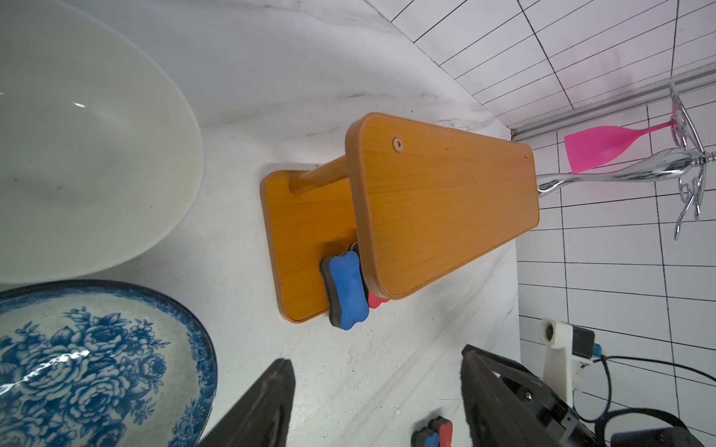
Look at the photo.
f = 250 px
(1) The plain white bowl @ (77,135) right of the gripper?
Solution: No
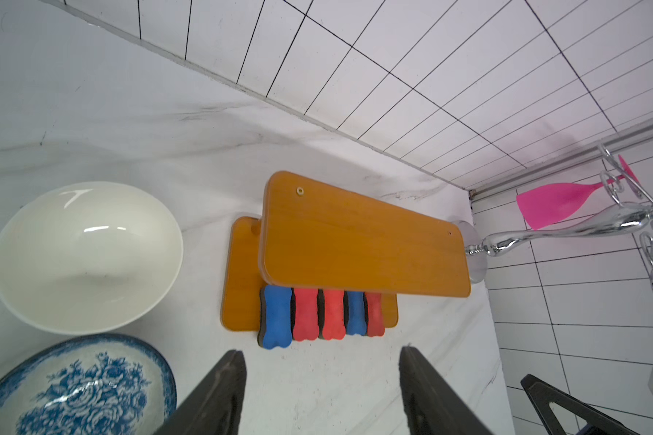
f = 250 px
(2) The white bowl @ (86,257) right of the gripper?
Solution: No
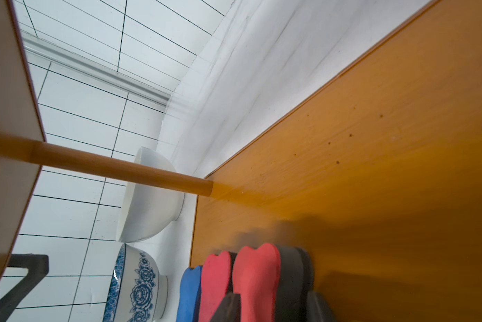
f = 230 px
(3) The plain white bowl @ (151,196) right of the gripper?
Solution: No
